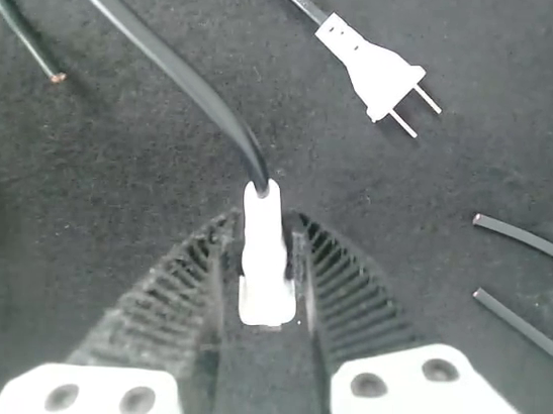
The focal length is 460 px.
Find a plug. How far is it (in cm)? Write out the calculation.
Location: (264, 264)
Edge pixels: (267, 194), (267, 325)
Span in pixels = 325 - 194 = 131 px
Actual span ~ 3.3 cm
Depth = focal length * actual span / span in pixels = 460 * 3.3 / 131 = 11.6 cm
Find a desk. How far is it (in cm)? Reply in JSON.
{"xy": [505, 11], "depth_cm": 16.8}
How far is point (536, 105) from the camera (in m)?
0.169
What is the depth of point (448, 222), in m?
0.171
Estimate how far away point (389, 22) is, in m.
0.169
